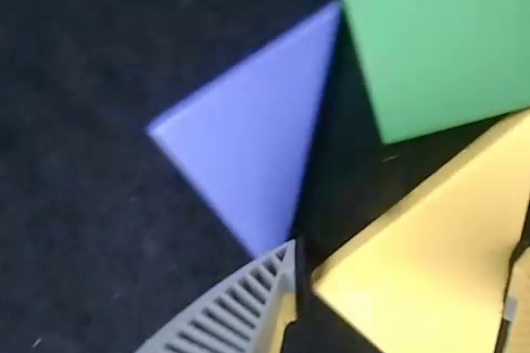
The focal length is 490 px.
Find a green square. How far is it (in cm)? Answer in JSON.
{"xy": [446, 28], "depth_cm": 9.6}
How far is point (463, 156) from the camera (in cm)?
11.3
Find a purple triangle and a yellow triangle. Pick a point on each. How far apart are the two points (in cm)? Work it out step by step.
Purple triangle: at (251, 133), depth ≈ 10.7 cm
Yellow triangle: at (436, 295), depth ≈ 12.2 cm
Gap in the image plane ≈ 5.8 cm
Depth gap = 12.2 - 10.7 = 1.5 cm
Straight-line distance = sqrt(gap in the image plane^2 + depth gap^2) = sqrt(5.8^2 + 1.5^2) = 6.0 cm
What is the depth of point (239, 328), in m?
0.095
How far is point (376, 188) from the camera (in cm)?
11.8
